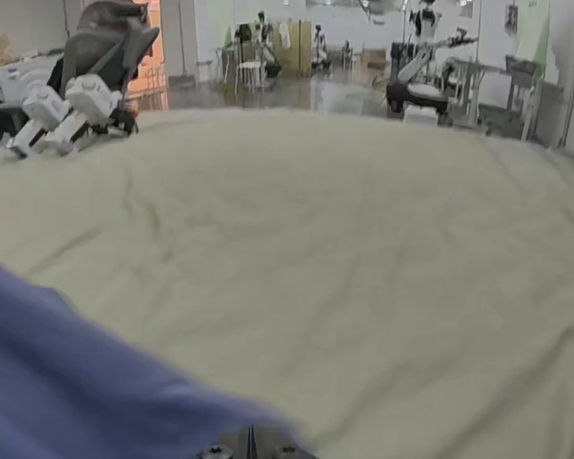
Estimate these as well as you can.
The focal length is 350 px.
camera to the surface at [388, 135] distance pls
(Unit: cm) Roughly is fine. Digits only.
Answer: 75
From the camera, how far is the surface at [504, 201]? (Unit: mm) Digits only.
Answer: 459
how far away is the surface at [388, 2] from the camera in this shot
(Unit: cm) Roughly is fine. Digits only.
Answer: 565
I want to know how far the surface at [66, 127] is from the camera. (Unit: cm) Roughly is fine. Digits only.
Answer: 71
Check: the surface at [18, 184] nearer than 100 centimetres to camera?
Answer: yes
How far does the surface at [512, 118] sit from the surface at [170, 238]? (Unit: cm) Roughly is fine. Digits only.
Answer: 517
